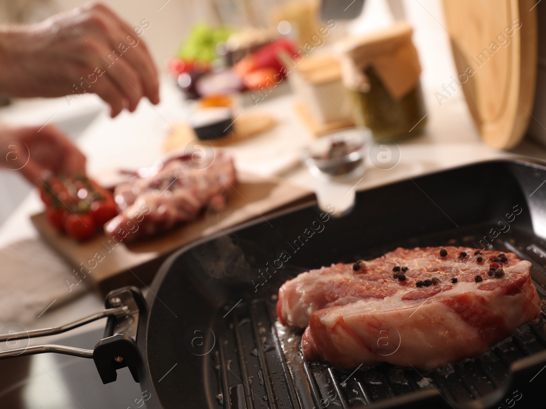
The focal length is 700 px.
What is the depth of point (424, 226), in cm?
56.2
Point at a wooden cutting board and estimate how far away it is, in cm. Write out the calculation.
Position in the image: (157, 248)
Edge pixels: (72, 266), (310, 190)
Size in pixels = √((310 - 72)² + (266 - 190)²) = 250 px
Actual size ≈ 23.6 cm
Distance from the camera = focal length × actual size / size in pixels = 700 × 23.6 / 250 = 66.1 cm
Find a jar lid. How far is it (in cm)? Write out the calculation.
Position in the image: (381, 59)
Edge pixels: (341, 60), (418, 59)
Size in pixels = √((418 - 341)² + (60 - 59)²) = 77 px
Actual size ≈ 7.7 cm
Distance from the camera = focal length × actual size / size in pixels = 700 × 7.7 / 77 = 70.0 cm
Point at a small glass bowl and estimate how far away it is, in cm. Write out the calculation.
Position in the image: (338, 152)
Edge pixels: (303, 162), (371, 142)
Size in pixels = √((371 - 303)² + (162 - 142)²) = 71 px
Actual size ≈ 7.2 cm
Distance from the camera = focal length × actual size / size in pixels = 700 × 7.2 / 71 = 71.0 cm
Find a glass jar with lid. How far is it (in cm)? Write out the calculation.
Position in the image: (384, 81)
Edge pixels: (372, 33), (398, 138)
Size in pixels = √((398 - 372)² + (138 - 33)²) = 108 px
Actual size ≈ 11.2 cm
Distance from the camera = focal length × actual size / size in pixels = 700 × 11.2 / 108 = 72.6 cm
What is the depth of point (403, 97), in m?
0.73
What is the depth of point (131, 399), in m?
0.48
